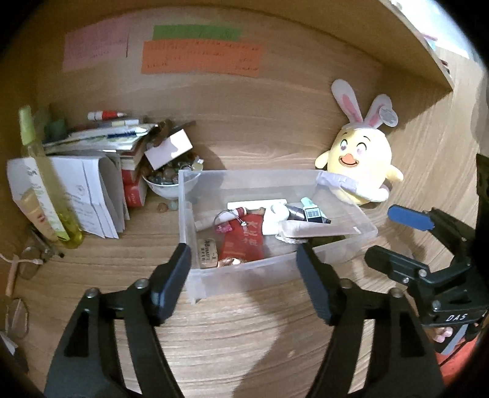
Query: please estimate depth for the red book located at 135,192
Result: about 25.6 cm
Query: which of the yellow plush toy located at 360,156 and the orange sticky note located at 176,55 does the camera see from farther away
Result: the yellow plush toy
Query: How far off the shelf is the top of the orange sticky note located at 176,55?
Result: about 26.6 cm
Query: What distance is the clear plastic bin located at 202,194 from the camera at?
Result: about 28.8 cm
